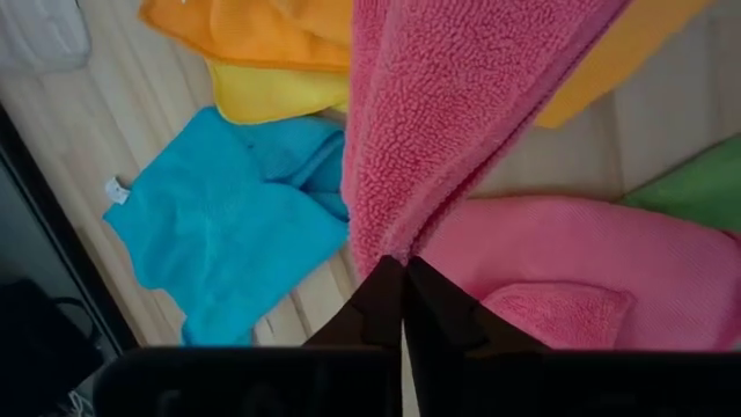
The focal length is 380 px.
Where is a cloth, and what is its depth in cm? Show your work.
Location: (227, 232)
Opposite edges: (169, 144), (303, 276)
Size in the image = √((303 − 169)² + (276 − 144)²) = 188 px
True size ≈ 16.3 cm
Depth = focal length × true size ÷ size in the image = 380 × 16.3 ÷ 188 = 32.9 cm
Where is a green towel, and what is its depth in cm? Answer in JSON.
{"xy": [692, 195], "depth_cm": 21.9}
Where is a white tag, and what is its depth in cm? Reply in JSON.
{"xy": [117, 192], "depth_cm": 35.6}
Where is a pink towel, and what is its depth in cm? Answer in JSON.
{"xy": [606, 276], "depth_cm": 22.4}
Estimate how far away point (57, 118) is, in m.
0.353
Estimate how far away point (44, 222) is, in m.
0.390
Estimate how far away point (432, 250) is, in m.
0.267
